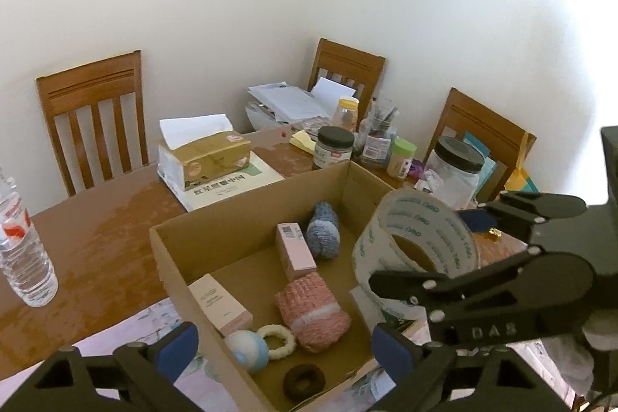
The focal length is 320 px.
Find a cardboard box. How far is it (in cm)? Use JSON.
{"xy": [226, 239], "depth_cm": 37.3}
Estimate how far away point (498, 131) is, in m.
0.887
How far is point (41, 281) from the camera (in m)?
0.312
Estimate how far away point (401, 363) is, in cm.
10.4
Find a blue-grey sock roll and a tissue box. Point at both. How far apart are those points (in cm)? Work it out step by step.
Blue-grey sock roll: pixel (323, 239), depth ≈ 39.6 cm
Tissue box: pixel (219, 154), depth ≈ 48.3 cm
Difference in the image plane ≈ 20.7 cm
Depth difference = 48.3 − 39.6 = 8.7 cm
Total distance = √(difference in the image plane² + depth difference²) = √(20.7² + 8.7²) = 22.5 cm
